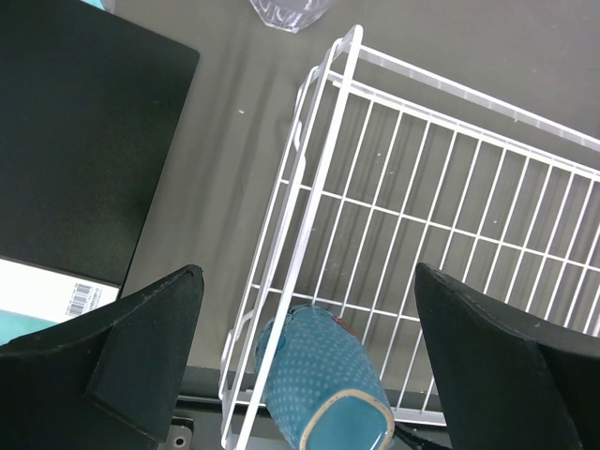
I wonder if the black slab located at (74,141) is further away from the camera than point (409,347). no
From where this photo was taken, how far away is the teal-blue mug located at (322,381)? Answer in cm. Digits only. 20.8
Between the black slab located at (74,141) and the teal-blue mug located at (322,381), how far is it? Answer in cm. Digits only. 24.9
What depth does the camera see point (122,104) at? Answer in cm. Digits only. 28.1
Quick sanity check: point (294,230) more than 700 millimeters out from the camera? no
